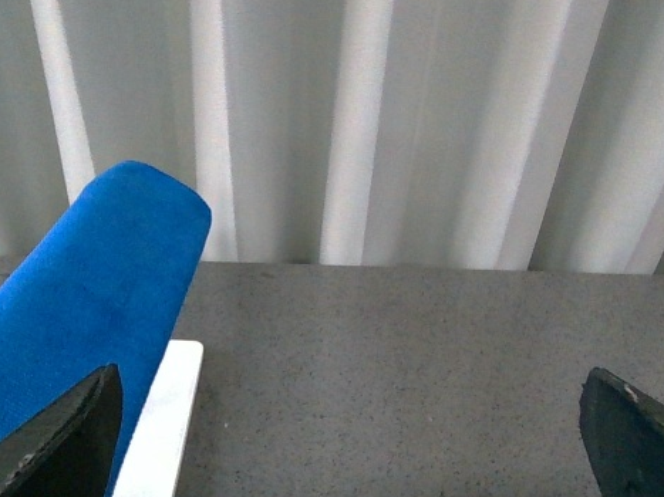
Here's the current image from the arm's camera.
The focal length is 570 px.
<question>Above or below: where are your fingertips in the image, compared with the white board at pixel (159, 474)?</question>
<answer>above</answer>
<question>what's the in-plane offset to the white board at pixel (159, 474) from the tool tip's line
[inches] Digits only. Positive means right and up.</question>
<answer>(-4.0, -10.0)</answer>
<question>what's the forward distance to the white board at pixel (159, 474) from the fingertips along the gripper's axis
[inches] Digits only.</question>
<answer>7.7</answer>
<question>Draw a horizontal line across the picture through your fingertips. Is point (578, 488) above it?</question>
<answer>no</answer>
